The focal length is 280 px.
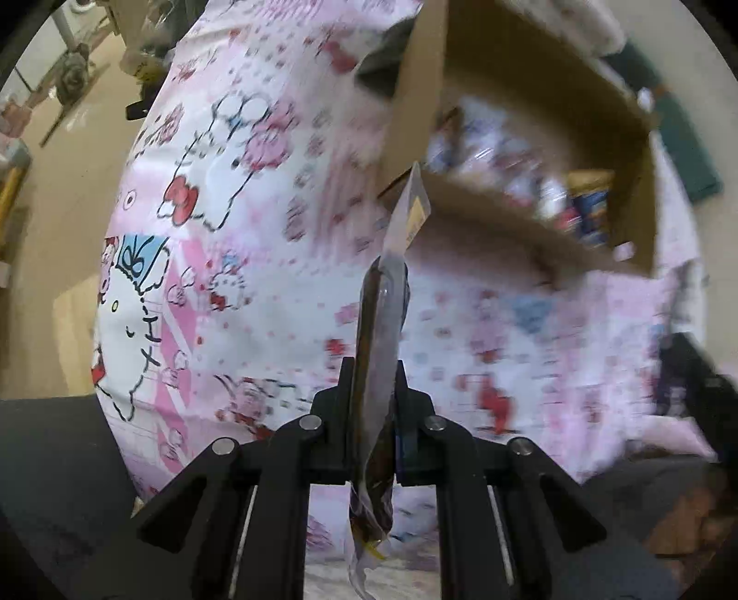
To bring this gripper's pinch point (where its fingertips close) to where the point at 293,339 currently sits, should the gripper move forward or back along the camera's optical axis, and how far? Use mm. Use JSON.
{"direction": "forward", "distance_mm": 55}

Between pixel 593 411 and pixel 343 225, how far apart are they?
1.154 feet

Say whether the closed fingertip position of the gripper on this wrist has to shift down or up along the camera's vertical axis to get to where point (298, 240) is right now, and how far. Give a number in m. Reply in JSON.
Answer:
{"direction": "up", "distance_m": 0.073}

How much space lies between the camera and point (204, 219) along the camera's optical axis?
179mm

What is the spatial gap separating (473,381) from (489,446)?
0.151 meters

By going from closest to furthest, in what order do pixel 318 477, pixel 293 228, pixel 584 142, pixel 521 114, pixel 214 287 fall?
pixel 318 477, pixel 214 287, pixel 293 228, pixel 521 114, pixel 584 142

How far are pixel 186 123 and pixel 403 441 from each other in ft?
0.973

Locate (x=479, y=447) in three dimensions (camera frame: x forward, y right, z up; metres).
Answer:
(0.073, 0.033, -0.046)

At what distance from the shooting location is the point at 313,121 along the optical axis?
0.695ft

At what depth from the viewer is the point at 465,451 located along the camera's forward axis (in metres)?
0.068

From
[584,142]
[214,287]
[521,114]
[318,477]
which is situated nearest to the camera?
[318,477]

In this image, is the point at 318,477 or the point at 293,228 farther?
the point at 293,228

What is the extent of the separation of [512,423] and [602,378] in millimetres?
167

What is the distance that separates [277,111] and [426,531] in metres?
0.396

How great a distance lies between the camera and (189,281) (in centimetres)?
16.8

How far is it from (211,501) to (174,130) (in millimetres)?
283

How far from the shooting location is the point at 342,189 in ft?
0.679

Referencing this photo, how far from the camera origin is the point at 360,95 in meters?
0.227

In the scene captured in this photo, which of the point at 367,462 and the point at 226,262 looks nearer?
the point at 367,462

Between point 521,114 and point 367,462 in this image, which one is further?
point 521,114

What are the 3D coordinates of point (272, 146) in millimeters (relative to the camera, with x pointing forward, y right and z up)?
(199, -80, 121)

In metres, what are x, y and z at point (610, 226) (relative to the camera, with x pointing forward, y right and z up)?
(0.241, 0.284, 0.082)

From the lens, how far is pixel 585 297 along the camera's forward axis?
0.891ft

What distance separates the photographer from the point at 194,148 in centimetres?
18.7

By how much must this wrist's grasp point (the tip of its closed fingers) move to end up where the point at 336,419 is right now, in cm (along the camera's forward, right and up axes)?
(-4.2, -1.1, -0.7)

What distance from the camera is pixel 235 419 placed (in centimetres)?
16.2

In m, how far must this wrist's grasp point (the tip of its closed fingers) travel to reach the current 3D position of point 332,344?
0.067
